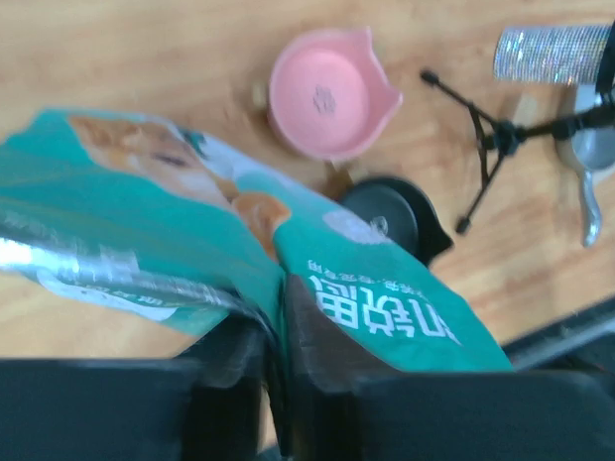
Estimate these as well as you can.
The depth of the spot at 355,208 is 0.476m.
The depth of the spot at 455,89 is 0.535m.
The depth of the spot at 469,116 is 0.543m.
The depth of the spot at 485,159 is 0.523m.
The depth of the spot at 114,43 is 0.419m.
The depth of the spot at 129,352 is 0.438m.
